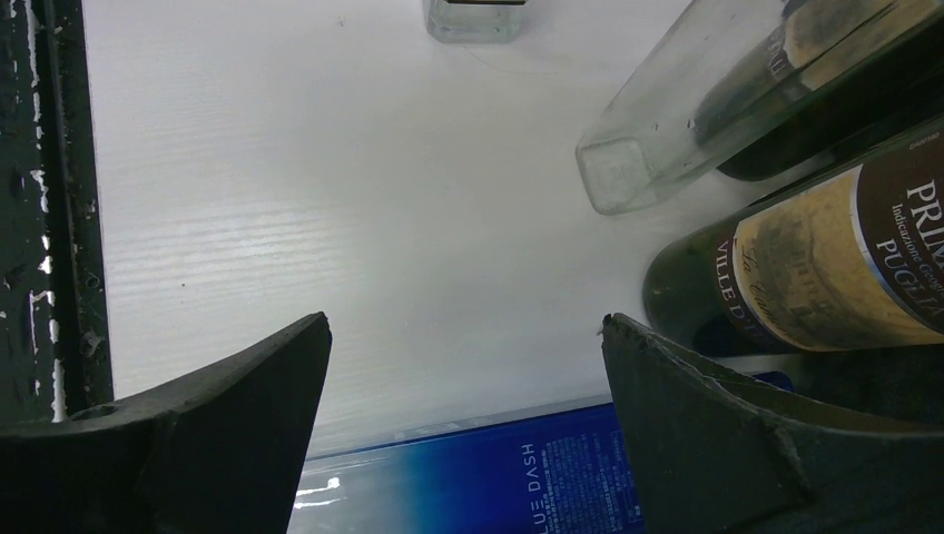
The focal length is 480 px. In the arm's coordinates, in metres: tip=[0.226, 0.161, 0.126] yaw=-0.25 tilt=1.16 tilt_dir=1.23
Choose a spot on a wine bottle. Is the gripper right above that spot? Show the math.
Wine bottle: pixel (810, 275)
Where the gripper would land: (423, 354)
Offset right in the image ~ 0.128 m
Offset up in the image ~ 0.020 m
Image right, in the arm's axes = (cos(yaw), sin(yaw)) = (cos(-0.25), sin(-0.25)) = (0.969, -0.247)
Image up, in the arm's axes = (-sin(yaw), cos(yaw)) = (0.247, 0.969)
Move = offset right * image right + offset up * image up = 0.128 * (0.969, -0.247) + 0.020 * (0.247, 0.969) = (0.129, -0.012) m
Goal = tip + move = (0.226, 0.161) + (0.129, -0.012) = (0.355, 0.149) m
Distance to move = sqrt(0.129**2 + (-0.012)**2) = 0.130 m
Lined up (within 0.02 m)? 0.130 >= 0.02, so no
